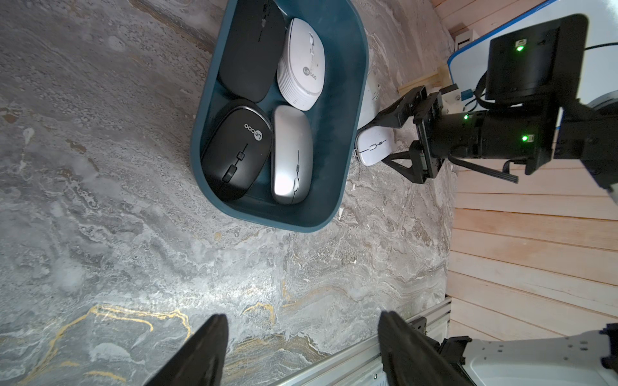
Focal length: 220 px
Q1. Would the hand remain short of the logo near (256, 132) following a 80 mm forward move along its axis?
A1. Yep.

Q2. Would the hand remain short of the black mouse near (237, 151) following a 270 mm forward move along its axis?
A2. Nope.

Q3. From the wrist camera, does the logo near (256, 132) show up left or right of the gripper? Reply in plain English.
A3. The logo near (256, 132) is positioned to the gripper's left.

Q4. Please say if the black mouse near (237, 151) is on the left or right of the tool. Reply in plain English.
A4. With respect to the fingers, the black mouse near (237, 151) is located on the left.

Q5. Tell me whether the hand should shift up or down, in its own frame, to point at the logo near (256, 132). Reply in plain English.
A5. For pointing at the logo near (256, 132), the required vertical shift in the tool frame is up.

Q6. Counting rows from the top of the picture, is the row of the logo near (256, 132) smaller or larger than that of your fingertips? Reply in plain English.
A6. The row number is smaller for the logo near (256, 132).

